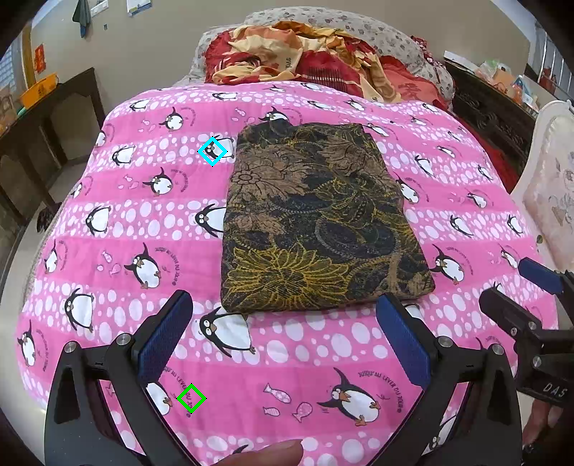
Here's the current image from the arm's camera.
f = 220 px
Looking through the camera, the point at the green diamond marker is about six inches away.
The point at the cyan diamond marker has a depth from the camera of thirteen inches.
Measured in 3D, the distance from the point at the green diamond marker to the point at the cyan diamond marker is thirteen inches.
